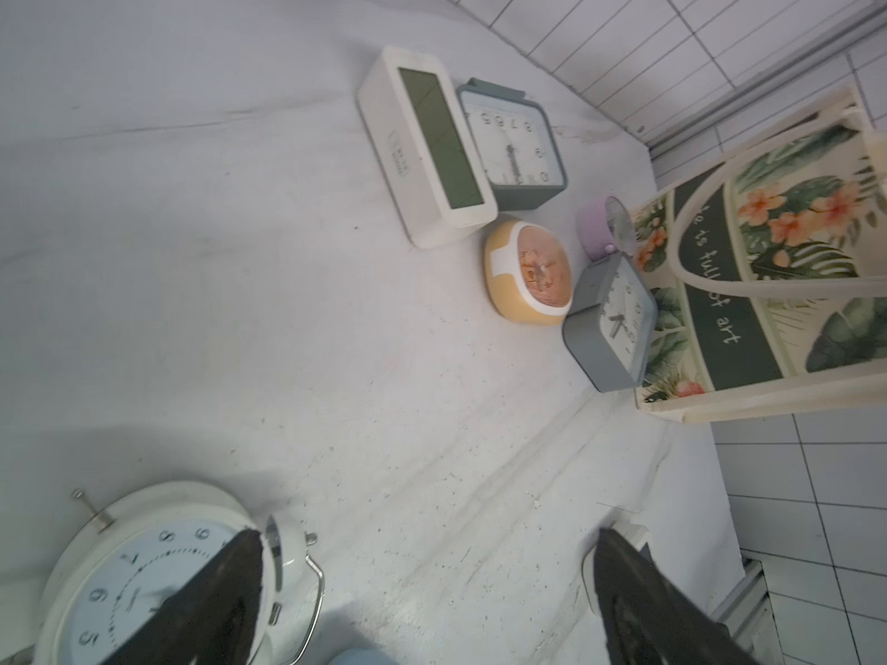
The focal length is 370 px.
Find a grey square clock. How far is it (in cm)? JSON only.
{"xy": [611, 322], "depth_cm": 41.4}
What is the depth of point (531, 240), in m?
0.360
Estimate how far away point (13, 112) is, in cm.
18.1
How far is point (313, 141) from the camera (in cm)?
27.9
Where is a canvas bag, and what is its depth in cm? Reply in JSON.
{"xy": [767, 299], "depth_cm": 38.1}
